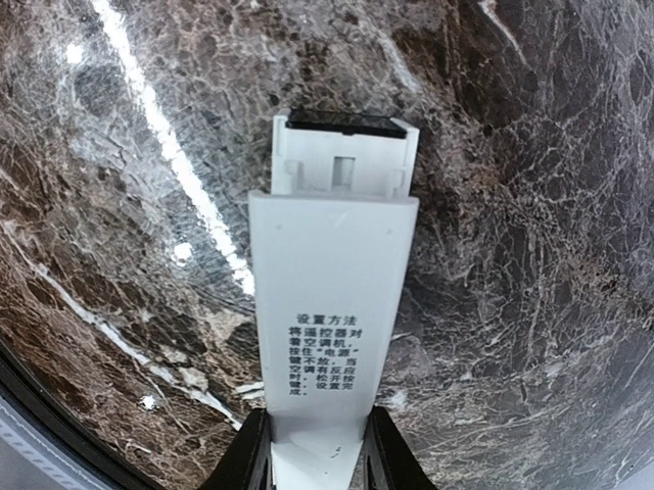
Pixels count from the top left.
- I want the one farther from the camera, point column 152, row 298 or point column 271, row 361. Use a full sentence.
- Ranking point column 152, row 298 and point column 271, row 361 by depth, the farther comes out as point column 152, row 298.
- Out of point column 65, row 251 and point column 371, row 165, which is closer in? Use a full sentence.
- Looking at point column 65, row 251 and point column 371, row 165, what sits nearer the lens is point column 371, row 165.
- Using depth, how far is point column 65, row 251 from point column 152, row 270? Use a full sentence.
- The real-world distance between point column 65, row 251 and point column 152, row 270 is approximately 3.5cm.
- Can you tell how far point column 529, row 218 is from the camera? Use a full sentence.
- The estimated depth of point column 529, row 218 from the camera is 10.0cm.
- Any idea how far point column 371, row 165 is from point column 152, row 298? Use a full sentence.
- Point column 152, row 298 lies at a distance from point column 371, row 165 of about 8.6cm.
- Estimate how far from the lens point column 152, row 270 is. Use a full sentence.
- Point column 152, row 270 lies at roughly 10.5cm from the camera.
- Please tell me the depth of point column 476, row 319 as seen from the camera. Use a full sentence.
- Point column 476, row 319 lies at roughly 11.8cm from the camera.
